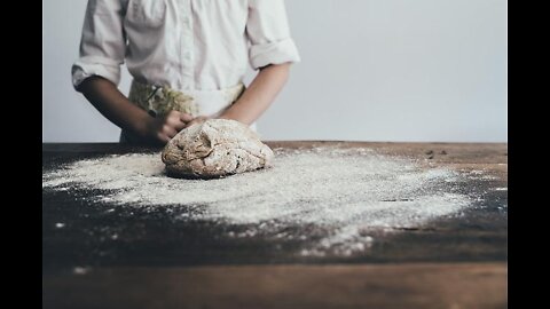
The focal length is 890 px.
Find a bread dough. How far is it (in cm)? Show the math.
Location: (215, 150)
Opposite edges: (162, 155), (268, 147)
Size in the image = sqrt((268 - 162)^2 + (155 - 147)^2) = 106 px
Actual size: about 26.0 cm
Depth = focal length * actual size / size in the image = 890 * 26.0 / 106 = 218.3 cm
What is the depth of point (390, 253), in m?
1.703
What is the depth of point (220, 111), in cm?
260.7
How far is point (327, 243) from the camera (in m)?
1.745
